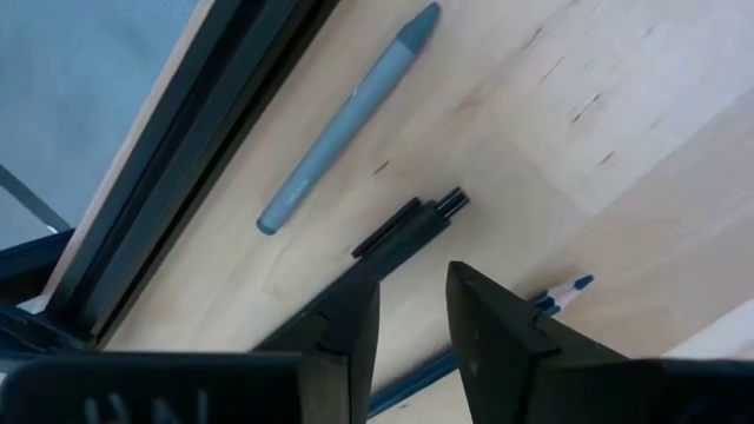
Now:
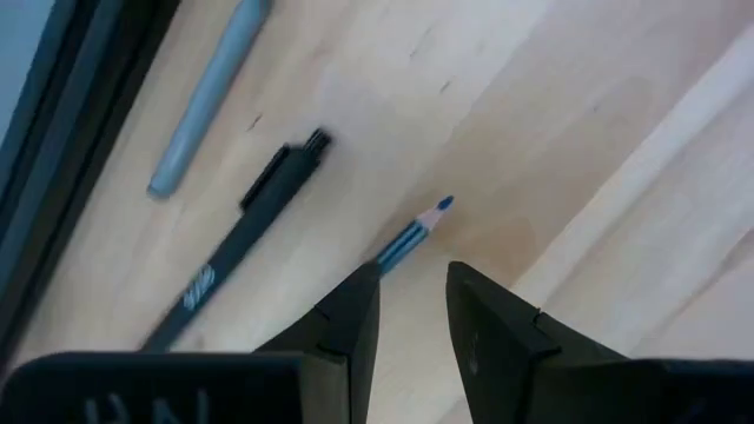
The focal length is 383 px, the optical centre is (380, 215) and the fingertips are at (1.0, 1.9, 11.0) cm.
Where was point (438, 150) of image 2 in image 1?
[580, 227]
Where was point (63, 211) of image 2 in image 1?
[168, 229]
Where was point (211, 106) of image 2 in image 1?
[340, 146]
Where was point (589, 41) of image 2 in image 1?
out of view
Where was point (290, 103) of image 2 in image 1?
[427, 153]
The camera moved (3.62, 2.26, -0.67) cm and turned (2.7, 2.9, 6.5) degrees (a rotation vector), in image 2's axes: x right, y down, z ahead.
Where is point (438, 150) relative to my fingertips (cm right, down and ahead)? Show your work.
In image 1: (580, 227)
Lens distortion: small
Without the rotation = (580, 227) rotated by (-2.7, -2.9, -6.5) degrees = (557, 223)
Disparity in x = 557 - 438 = 119 px
Pixels from centre = 557 - 380 = 177 px
Depth = (focal length * move right - pixels from centre * move ahead) / disparity = (383 * 3.62 - 177 * (-0.67)) / 119 = (1386.46 - (-118.59)) / 119 = 1505.05 / 119 = 12.6 cm
Right of the camera = (x - centre x) * depth / focal length = (438 - 380) * 12.6 / 383 = 1.9 cm
Down from the camera = (y - centre y) * depth / focal length = (150 - 215) * 12.6 / 383 = -2.1 cm
Offset = (right, down, depth) - fingertips = (1.9, -2.1, 12.6) - (1.0, 1.9, 11.0) = (0.9, -4.0, 1.6) cm
Is that point where the fingertips would close? no
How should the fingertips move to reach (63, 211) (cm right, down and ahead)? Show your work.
In image 1: (168, 229)
Lens distortion: small
Without the rotation = (168, 229) rotated by (-2.7, -2.9, -6.5) degrees = (145, 274)
Disparity in x = 145 - 63 = 82 px
Pixels from centre = 145 - 380 = -235 px
Depth = (focal length * move right - pixels from centre * move ahead) / disparity = (383 * 3.62 - (-235) * (-0.67)) / 82 = (1386.46 - 157.45) / 82 = 1229.01 / 82 = 15.0 cm
Right of the camera ≈ -12.6 cm
Down from the camera ≈ -0.2 cm
Offset = (right, down, depth) - fingertips = (-12.6, -0.2, 15.0) - (1.0, 1.9, 11.0) = (-13.6, -2.1, 4.0) cm
Is that point where the fingertips would close? no
